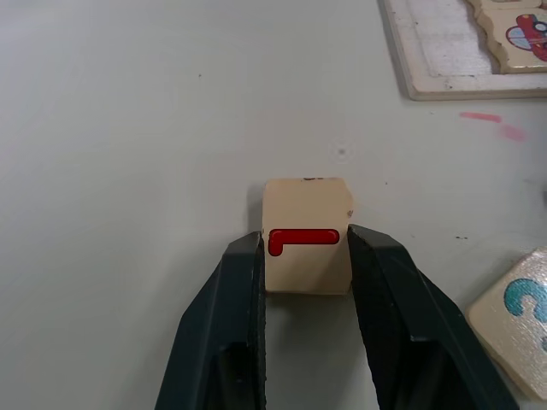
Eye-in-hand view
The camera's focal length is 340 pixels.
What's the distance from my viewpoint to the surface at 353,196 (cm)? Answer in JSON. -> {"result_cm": 10.9}
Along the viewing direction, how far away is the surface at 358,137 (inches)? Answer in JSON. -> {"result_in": 4.8}
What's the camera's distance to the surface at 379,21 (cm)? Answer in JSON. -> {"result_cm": 15.0}
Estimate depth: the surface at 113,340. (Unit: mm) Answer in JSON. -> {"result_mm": 91}
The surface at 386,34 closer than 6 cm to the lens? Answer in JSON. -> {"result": false}
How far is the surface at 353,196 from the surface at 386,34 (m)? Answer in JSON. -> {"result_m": 0.084}
